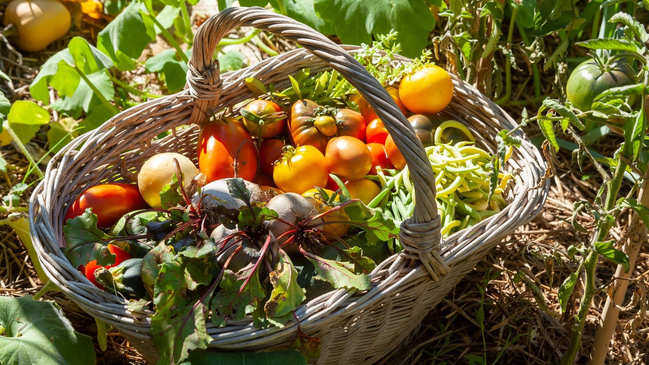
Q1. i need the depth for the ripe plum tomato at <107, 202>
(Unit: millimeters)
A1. around 771 mm

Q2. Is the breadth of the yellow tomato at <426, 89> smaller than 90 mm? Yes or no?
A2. yes

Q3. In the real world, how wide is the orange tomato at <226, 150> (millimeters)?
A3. around 67 mm

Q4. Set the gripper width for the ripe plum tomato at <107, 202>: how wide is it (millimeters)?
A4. around 45 mm

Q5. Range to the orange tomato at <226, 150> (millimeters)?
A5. around 801 mm

